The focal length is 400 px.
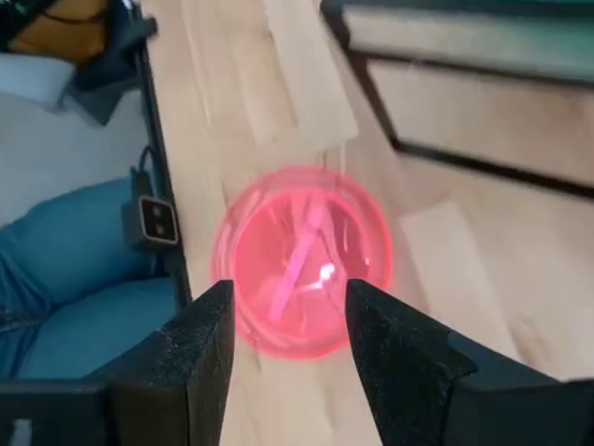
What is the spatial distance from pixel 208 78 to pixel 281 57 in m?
0.084

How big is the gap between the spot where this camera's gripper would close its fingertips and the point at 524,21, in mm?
143

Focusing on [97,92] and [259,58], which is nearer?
[259,58]

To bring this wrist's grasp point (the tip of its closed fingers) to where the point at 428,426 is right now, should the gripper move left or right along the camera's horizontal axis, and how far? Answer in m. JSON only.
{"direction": "right", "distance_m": 0.023}

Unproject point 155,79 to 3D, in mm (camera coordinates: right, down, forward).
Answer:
(-163, -165, 449)

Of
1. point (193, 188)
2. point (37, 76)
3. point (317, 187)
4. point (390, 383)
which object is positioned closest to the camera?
point (390, 383)

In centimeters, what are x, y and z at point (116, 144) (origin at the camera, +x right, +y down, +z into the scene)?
(-71.4, -31.2, 153.1)

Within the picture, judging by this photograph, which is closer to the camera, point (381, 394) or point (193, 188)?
point (381, 394)

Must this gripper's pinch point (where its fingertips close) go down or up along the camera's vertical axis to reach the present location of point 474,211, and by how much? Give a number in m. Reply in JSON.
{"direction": "up", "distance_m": 0.028}

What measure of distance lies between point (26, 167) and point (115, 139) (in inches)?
22.26

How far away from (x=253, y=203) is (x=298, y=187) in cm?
4.5

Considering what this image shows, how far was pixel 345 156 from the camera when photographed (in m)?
0.344

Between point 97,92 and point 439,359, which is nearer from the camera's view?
point 439,359

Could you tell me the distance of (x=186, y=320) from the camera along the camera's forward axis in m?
0.076

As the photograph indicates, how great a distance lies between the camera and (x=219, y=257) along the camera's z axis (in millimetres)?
363

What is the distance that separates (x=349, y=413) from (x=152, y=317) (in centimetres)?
29.5

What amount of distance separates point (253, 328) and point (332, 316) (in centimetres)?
7.0

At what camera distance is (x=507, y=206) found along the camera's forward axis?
292 millimetres

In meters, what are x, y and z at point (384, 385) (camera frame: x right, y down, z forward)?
(0.018, 0.034, 0.085)

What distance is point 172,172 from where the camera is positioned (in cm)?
41.2

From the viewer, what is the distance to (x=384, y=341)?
84mm

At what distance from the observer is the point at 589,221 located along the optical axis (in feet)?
0.897

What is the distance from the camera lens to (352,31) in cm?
19.7

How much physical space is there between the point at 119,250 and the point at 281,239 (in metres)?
0.311

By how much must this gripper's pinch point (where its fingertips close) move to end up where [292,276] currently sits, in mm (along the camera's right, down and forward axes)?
(-4, 26, 230)

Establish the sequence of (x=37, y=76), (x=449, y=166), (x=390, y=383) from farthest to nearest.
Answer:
1. (x=37, y=76)
2. (x=449, y=166)
3. (x=390, y=383)

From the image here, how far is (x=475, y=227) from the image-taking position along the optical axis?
297 mm
